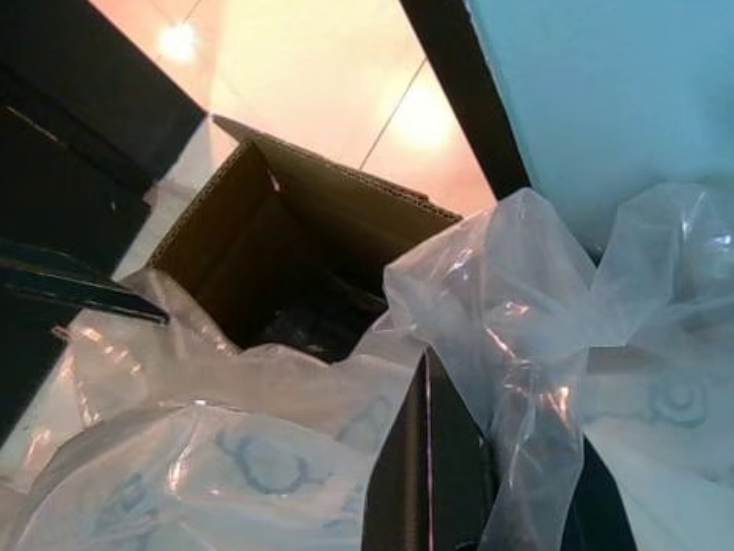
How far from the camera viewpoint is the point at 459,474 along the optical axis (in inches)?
3.03

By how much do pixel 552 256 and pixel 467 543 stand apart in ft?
0.20

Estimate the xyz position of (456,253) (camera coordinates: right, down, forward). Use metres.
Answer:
(0.017, -0.004, 0.116)

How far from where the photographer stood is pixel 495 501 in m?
0.07

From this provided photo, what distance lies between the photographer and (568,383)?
0.08 meters

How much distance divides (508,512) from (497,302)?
3.7cm

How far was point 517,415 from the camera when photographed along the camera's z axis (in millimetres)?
83

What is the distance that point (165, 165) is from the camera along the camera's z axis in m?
1.27

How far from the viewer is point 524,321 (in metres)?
0.10

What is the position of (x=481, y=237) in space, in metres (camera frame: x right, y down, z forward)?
(0.021, -0.007, 0.115)

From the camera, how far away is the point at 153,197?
1260 millimetres

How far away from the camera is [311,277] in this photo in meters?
0.80

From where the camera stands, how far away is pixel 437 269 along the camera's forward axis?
11.7 centimetres

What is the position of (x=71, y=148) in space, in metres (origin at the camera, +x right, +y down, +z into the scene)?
(-0.486, -0.211, 1.084)
